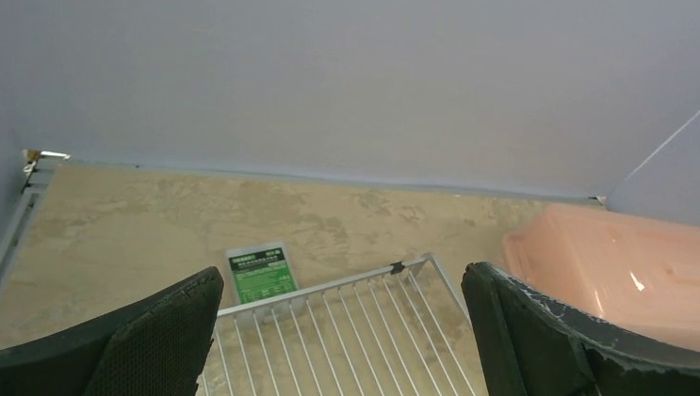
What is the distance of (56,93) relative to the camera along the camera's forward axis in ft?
1.90

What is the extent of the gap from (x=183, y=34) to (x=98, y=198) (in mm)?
274

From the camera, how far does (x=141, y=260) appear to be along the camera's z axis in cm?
56.7

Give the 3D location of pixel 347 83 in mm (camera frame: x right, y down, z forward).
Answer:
(-4, -178, 630)

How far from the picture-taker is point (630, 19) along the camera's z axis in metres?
0.61

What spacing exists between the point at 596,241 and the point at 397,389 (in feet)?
1.09

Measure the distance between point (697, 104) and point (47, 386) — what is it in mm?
1055

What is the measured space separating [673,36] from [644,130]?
22.6 cm

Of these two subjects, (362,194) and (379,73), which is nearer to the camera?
(379,73)

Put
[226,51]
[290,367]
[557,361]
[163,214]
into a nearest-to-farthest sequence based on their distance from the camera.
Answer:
[557,361] < [290,367] < [226,51] < [163,214]

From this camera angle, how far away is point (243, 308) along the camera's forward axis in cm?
48.8

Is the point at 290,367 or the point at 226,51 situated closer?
the point at 290,367

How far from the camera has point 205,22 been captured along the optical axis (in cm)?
53.3

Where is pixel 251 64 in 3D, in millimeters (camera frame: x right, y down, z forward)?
(-140, -191, 586)

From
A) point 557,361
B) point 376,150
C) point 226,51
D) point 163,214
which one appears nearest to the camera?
point 557,361

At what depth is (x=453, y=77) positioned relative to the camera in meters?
0.65

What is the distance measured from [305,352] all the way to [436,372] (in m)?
0.19

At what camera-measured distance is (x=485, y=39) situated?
60.5 cm

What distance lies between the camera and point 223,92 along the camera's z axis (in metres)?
0.61

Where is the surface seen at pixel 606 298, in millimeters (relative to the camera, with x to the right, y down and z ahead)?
(302, 119, 456)

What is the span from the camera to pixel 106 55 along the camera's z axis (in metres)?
0.55

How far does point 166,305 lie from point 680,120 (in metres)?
1.03
